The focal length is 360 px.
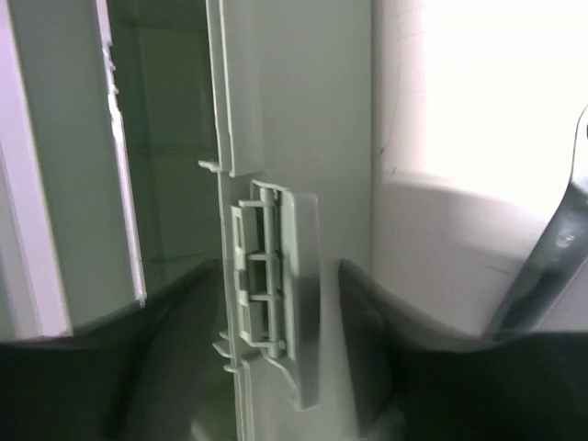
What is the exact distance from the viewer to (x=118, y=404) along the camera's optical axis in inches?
2.53

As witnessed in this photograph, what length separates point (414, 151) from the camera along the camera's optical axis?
0.672 feet

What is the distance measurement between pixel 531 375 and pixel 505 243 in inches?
6.22

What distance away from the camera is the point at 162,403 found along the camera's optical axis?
84 mm

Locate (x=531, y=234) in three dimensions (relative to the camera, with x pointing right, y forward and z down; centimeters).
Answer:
(10.8, 16.2, 0.4)

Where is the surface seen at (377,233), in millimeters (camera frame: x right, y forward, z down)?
(55, 239, 5)

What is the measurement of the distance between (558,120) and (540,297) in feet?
0.26

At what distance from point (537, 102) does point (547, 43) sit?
0.074ft

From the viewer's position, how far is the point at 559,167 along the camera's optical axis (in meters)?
0.15

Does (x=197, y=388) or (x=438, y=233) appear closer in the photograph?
(x=197, y=388)

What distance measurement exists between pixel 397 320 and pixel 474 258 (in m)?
0.12

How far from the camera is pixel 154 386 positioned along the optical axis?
0.08m

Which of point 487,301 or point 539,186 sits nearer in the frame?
point 539,186

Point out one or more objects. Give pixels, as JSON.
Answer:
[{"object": "latch", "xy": [277, 286]}]

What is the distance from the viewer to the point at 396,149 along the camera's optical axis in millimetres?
215

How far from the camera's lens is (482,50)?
0.17 m

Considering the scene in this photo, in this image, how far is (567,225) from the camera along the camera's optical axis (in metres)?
0.15

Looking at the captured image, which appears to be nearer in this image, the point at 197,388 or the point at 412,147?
the point at 197,388
